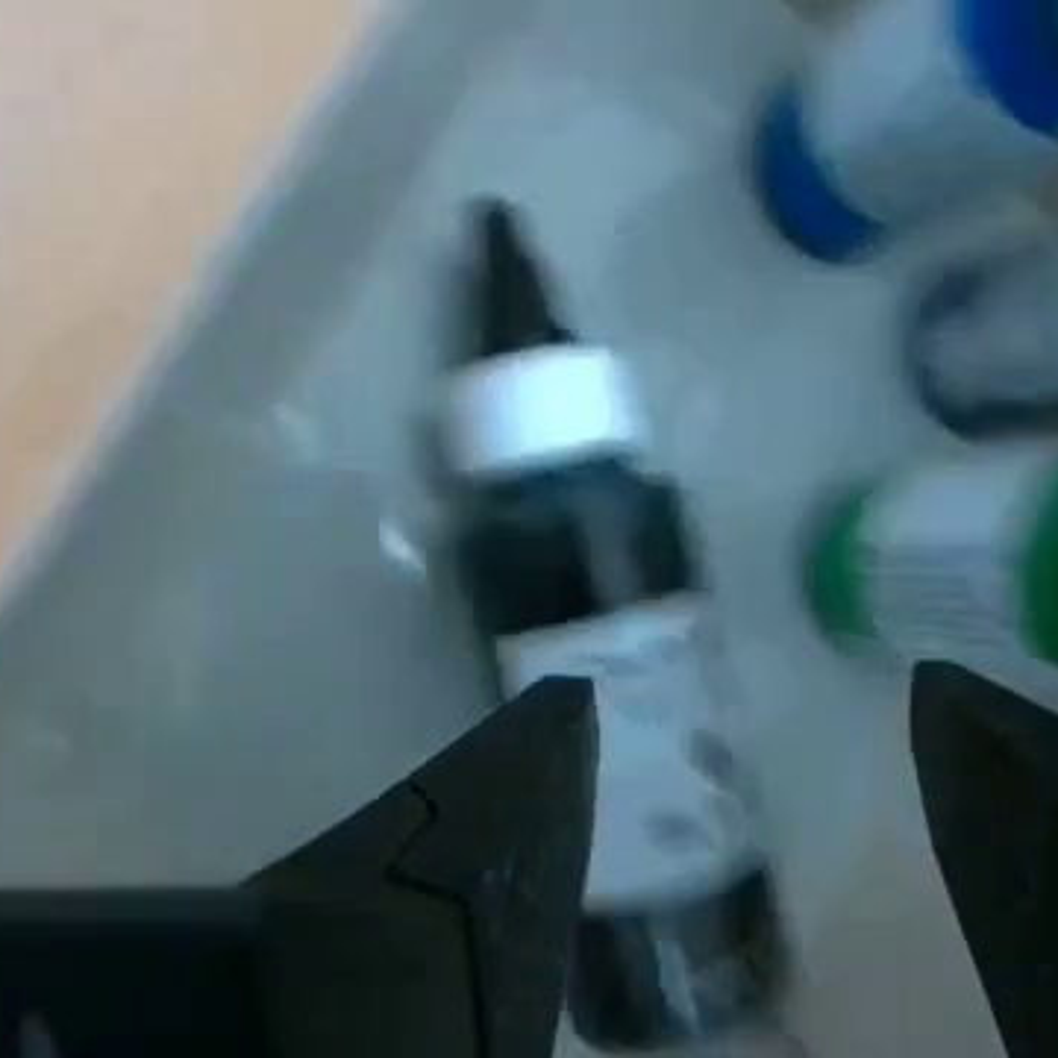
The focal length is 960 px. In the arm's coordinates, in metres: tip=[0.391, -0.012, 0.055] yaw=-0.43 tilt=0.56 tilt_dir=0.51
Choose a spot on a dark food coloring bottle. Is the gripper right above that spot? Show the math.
Dark food coloring bottle: pixel (574, 542)
Spot straight below the gripper: (686, 684)
Gap right in the picture ≈ -0.015 m
Gap up in the picture ≈ 0.019 m
Picture right, in the arm's axes = (cos(yaw), sin(yaw)) = (cos(-0.43), sin(-0.43)) = (0.909, -0.417)
Picture up, in the arm's axes = (-sin(yaw), cos(yaw)) = (0.417, 0.909)
Move = gap right * picture right + gap up * picture up = -0.015 * (0.909, -0.417) + 0.019 * (0.417, 0.909) = (-0.006, 0.024) m
Goal = tip + move = (0.391, -0.012) + (-0.006, 0.024) = (0.385, 0.012) m
Distance to move = sqrt((-0.006)^2 + 0.024^2) = 0.025 m
Lined up (within 0.02 m)? 0.025 >= 0.02, so no
